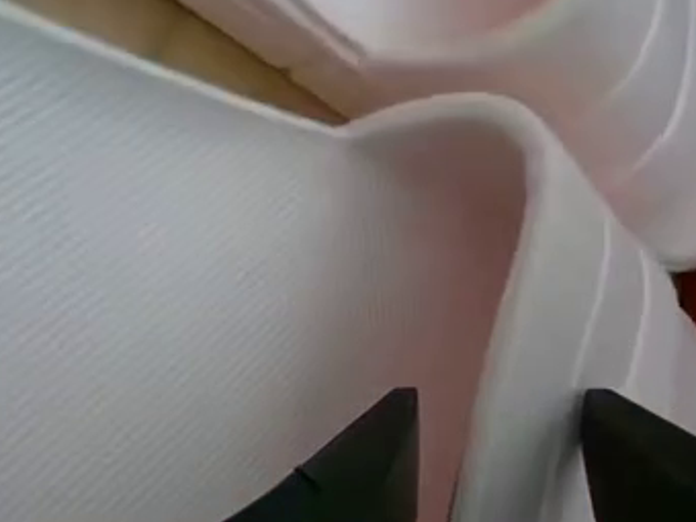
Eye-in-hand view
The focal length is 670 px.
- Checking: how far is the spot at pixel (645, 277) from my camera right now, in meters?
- 0.122m.
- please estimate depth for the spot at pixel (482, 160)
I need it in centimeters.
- 11.3cm.
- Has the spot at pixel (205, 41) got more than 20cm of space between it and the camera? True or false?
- False.
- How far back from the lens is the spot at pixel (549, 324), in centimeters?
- 9.8cm.
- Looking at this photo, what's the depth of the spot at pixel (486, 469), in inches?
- 3.5in.
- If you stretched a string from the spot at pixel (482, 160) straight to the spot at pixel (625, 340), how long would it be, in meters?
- 0.042m.
